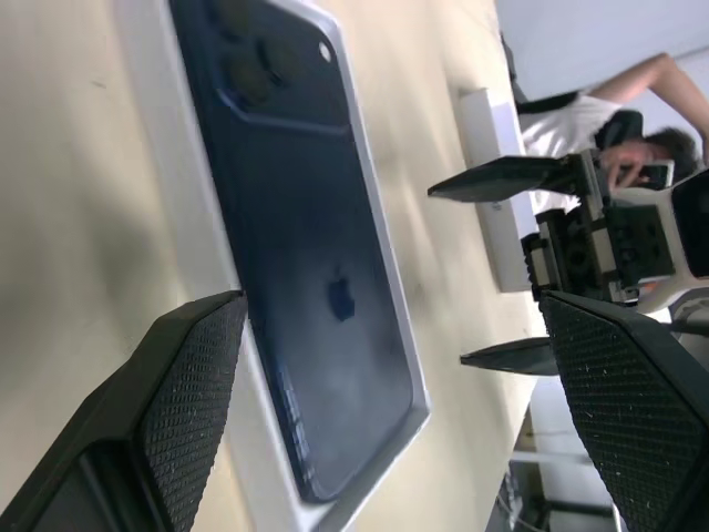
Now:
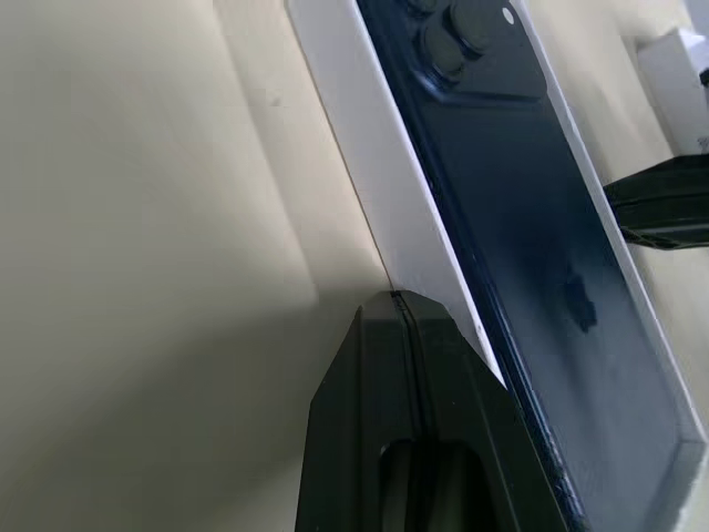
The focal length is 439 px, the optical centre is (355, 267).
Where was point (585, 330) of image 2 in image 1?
[341, 320]
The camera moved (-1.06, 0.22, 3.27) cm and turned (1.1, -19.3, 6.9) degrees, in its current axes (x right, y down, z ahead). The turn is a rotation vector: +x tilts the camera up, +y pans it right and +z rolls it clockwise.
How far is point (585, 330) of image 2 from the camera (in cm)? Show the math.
Same point in image 1: (341, 320)
Lens distortion: small
With the camera's turn undone = (341, 320) rotated by (-1.1, 19.3, -6.9) degrees = (501, 324)
Parallax in x = 501 - 585 = -84 px
Pixels from centre = 501 - 355 = 146 px
Depth = (focal length * move right - pixels from centre * move ahead) / parallax = (439 * (-1.06) - 146 * 3.27) / (-84) = (-465.34 - 477.42) / (-84) = -942.76 / (-84) = 11.2 cm
